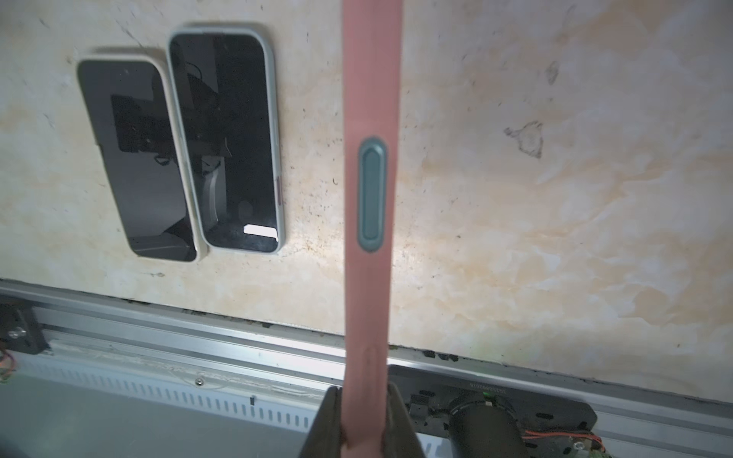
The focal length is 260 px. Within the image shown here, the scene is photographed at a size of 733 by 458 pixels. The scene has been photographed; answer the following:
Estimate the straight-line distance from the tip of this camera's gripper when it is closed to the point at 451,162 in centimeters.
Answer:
15.1

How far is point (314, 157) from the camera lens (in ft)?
0.645

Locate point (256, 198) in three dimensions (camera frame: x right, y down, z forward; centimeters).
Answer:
(-8.5, -3.2, 20.8)

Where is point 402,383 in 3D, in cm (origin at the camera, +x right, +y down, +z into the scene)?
(3.9, 12.8, 24.6)

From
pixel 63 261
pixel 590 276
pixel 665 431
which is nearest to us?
pixel 590 276

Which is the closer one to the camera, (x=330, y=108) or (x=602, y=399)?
(x=330, y=108)

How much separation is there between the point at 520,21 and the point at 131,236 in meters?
0.344

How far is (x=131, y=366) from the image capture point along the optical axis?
1.020 feet

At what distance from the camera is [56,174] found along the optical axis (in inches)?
9.44

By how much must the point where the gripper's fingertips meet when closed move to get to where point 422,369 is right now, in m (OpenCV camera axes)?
(0.057, 0.064, 0.149)

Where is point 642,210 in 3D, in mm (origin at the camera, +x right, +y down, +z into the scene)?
(194, -19, 177)

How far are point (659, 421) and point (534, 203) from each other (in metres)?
0.228

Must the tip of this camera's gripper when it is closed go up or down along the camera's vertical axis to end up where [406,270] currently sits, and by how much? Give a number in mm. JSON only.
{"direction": "up", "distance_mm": 26}

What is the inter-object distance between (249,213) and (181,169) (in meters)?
0.063

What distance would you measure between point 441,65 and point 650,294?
0.736 ft

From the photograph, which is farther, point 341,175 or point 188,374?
point 188,374

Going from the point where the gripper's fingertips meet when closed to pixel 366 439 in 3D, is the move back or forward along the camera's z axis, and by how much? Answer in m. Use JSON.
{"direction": "back", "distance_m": 0.028}

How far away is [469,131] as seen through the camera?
17.6cm

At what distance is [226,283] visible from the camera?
0.833 feet

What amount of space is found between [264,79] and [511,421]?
319 millimetres

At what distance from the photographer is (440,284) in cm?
22.0

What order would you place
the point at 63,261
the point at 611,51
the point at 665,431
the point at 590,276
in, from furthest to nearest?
the point at 63,261, the point at 665,431, the point at 590,276, the point at 611,51

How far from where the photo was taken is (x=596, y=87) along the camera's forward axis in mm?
158

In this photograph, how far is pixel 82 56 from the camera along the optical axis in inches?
7.57

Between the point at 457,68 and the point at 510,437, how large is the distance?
0.263 meters

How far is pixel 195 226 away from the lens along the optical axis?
224mm

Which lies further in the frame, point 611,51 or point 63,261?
point 63,261
